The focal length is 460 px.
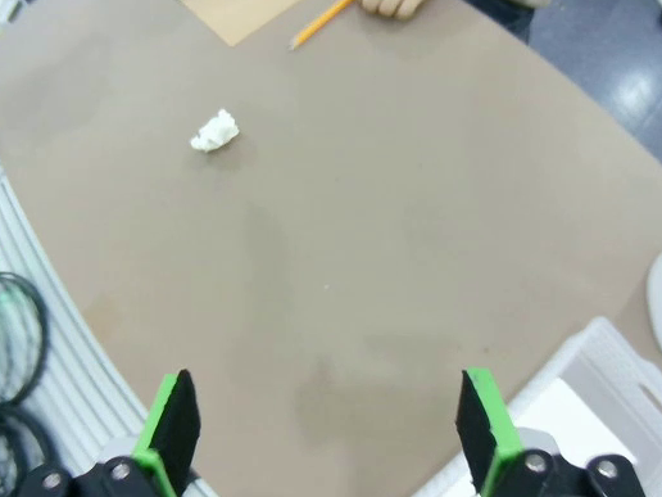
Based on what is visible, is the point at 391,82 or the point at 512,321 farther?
the point at 391,82

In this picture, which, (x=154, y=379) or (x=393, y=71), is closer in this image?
(x=154, y=379)

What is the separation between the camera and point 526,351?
412 millimetres

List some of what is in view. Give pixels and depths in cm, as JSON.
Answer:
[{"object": "yellow pencil", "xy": [322, 19], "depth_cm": 52.3}]

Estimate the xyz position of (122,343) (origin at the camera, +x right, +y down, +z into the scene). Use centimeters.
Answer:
(-22.4, 10.2, 46.1)

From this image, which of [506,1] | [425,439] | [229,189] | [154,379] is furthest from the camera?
[506,1]

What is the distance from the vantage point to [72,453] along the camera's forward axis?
57.4 centimetres

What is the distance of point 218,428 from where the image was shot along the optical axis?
1.406ft

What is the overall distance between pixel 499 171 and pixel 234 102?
0.306 m

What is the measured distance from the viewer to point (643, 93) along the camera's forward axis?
138.5 cm

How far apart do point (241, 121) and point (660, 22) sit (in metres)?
1.931

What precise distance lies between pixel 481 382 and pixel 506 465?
0.099ft

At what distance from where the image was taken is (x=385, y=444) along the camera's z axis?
407mm

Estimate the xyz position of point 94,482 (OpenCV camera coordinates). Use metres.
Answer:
(-0.056, 0.055, 0.090)

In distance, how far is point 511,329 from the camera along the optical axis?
0.418 metres

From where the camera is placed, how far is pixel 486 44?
1.632ft

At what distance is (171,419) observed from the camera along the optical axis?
110 millimetres

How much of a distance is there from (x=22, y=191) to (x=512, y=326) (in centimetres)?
61.7
